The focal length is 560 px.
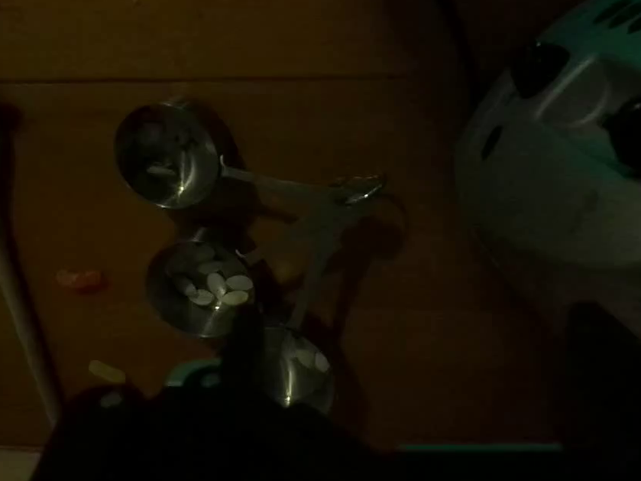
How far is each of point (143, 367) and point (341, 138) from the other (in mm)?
236

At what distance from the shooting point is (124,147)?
0.328m

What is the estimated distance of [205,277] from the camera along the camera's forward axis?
380 mm

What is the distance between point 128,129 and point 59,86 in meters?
0.053

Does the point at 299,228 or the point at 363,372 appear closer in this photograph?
the point at 299,228

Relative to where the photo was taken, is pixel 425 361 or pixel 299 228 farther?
pixel 425 361

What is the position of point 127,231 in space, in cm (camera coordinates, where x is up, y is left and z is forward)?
(0.6, 12.9, 37.4)

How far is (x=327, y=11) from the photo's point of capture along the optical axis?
301 mm

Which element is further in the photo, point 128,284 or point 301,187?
point 128,284

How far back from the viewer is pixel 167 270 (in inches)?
14.82

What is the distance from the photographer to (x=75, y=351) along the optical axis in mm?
424

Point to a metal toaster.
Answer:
(623, 224)

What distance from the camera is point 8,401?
1.488ft

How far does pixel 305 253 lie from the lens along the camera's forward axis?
0.367m

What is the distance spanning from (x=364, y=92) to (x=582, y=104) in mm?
134

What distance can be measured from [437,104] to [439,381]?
0.200m

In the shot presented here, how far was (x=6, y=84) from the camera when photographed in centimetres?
33.5

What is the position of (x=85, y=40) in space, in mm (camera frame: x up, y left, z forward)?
(114, 133, 320)
